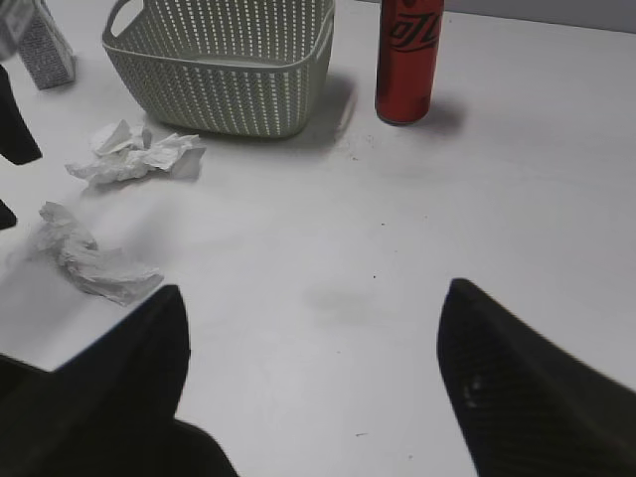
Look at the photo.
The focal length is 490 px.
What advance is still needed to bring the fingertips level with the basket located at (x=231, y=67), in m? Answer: 0.305 m
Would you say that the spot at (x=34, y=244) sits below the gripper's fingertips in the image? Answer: no
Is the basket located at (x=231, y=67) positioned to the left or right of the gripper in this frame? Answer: left
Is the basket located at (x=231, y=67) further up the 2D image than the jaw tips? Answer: yes
